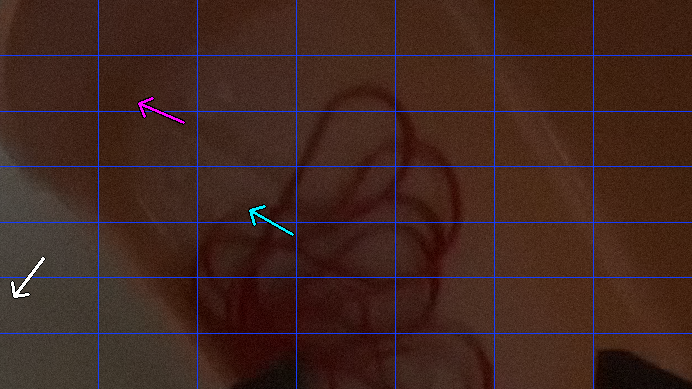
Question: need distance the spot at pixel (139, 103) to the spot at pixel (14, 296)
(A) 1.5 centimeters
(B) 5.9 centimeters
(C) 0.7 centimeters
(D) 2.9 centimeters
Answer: B

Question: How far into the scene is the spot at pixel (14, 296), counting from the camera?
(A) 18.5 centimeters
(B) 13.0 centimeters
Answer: A

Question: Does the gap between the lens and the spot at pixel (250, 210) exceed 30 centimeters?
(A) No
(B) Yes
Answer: A

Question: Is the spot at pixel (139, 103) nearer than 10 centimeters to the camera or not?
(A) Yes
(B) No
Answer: B

